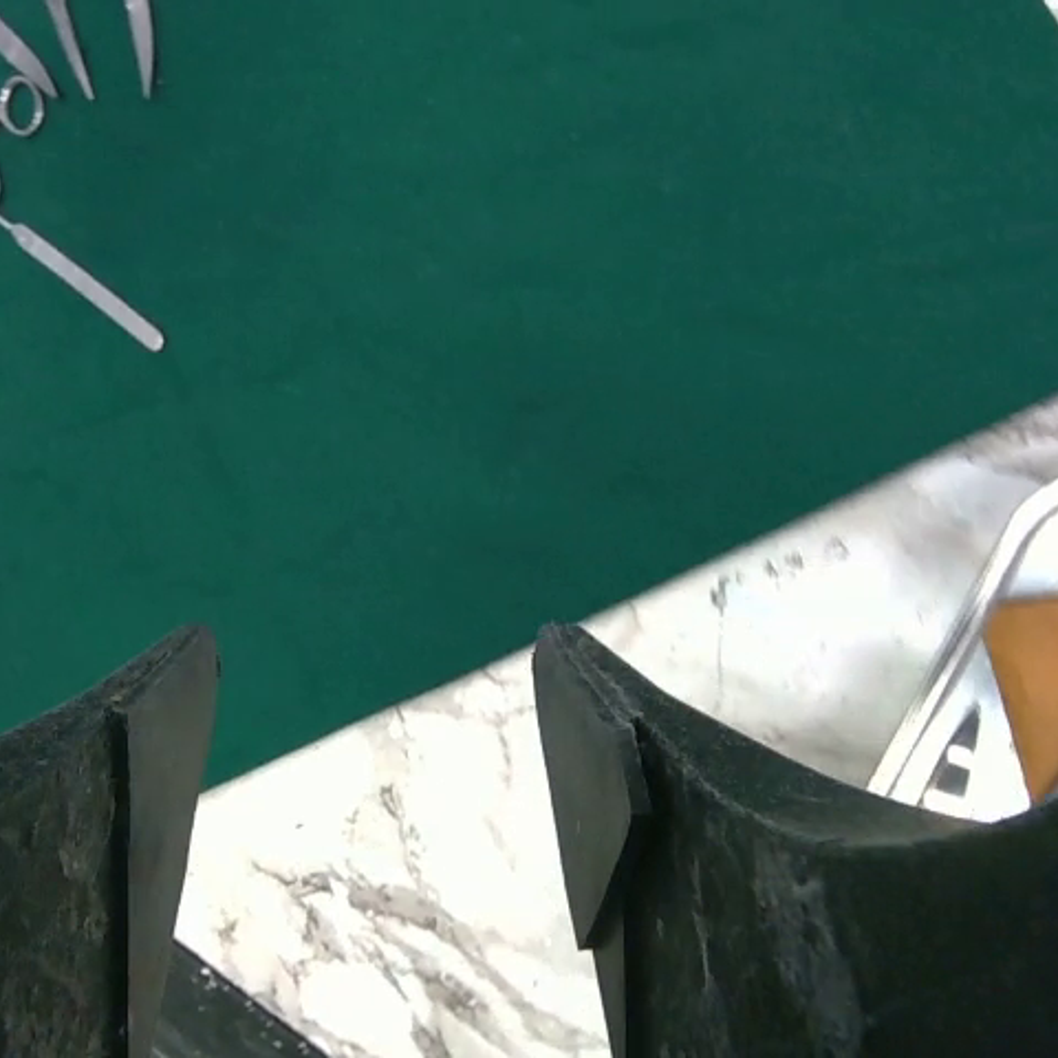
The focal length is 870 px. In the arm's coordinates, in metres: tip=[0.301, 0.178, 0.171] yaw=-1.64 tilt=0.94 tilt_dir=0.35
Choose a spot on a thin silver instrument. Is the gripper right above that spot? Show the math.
Thin silver instrument: pixel (9, 42)
Spot straight below the gripper: (612, 566)
Gap right in the image ≈ -0.271 m
Gap up in the image ≈ 0.229 m
Image right, in the arm's axes = (cos(yaw), sin(yaw)) = (cos(-1.64), sin(-1.64)) = (-0.069, -0.998)
Image up, in the arm's axes = (-sin(yaw), cos(yaw)) = (0.998, -0.069)
Move = gap right × image right + gap up × image up = -0.271 × (-0.069, -0.998) + 0.229 × (0.998, -0.069) = (0.247, 0.255) m
Goal = tip + move = (0.301, 0.178) + (0.247, 0.255) = (0.548, 0.433) m
Length of the move = √(0.247² + 0.255²) = 0.355 m
Lined up (within 0.02 m)? 0.355 ≥ 0.02, so no
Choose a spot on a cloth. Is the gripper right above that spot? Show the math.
Cloth: pixel (545, 296)
Spot straight below the gripper: (612, 566)
Gap right in the image ≈ -0.021 m
Gap up in the image ≈ 0.089 m
Image right, in the arm's axes = (cos(yaw), sin(yaw)) = (cos(-1.64), sin(-1.64)) = (-0.069, -0.998)
Image up, in the arm's axes = (-sin(yaw), cos(yaw)) = (0.998, -0.069)
Move = gap right × image right + gap up × image up = -0.021 × (-0.069, -0.998) + 0.089 × (0.998, -0.069) = (0.090, 0.015) m
Goal = tip + move = (0.301, 0.178) + (0.090, 0.015) = (0.391, 0.193) m
Length of the move = √(0.090² + 0.015²) = 0.091 m
Lined up (within 0.02 m)? 0.091 ≥ 0.02, so no
